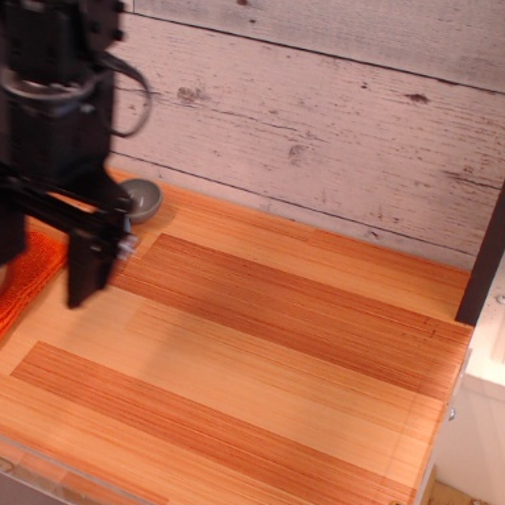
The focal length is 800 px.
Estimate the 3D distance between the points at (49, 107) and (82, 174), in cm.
4.0
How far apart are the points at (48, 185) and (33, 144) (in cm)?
2.0
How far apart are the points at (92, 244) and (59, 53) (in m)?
0.086
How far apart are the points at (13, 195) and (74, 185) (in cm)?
4.4
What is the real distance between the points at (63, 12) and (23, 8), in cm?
1.8
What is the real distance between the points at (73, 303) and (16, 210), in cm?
6.2
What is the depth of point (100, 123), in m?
0.379
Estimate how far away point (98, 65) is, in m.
0.369
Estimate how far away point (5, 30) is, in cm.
33.7
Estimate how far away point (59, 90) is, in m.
0.339
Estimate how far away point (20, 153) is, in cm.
37.0
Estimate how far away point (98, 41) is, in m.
0.341
